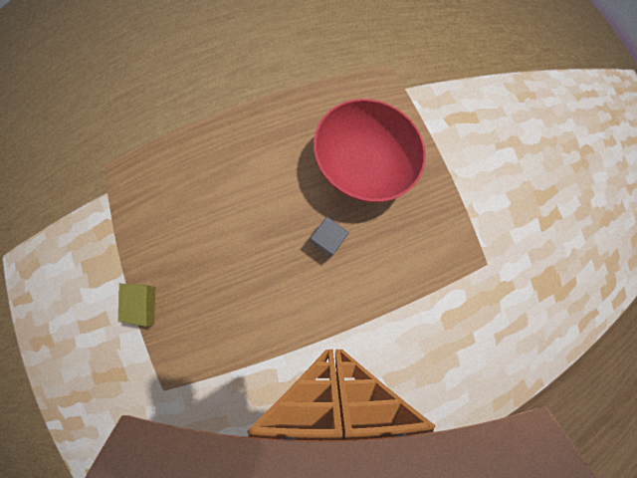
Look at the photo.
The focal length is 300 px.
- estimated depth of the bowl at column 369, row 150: 40.2 cm
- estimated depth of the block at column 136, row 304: 33.2 cm
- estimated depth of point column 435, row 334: 37.3 cm
